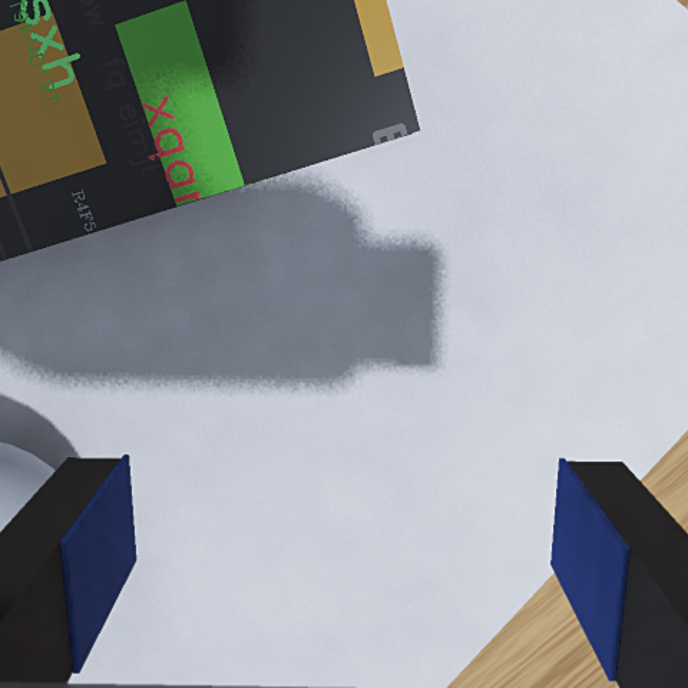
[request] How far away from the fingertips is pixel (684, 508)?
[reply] My estimate: 13.6 centimetres.
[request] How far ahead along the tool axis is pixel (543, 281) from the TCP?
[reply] 8.3 centimetres from the fingertips.
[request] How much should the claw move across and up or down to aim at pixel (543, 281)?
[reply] Correction is 5.4 centimetres to the right and 2.6 centimetres up.
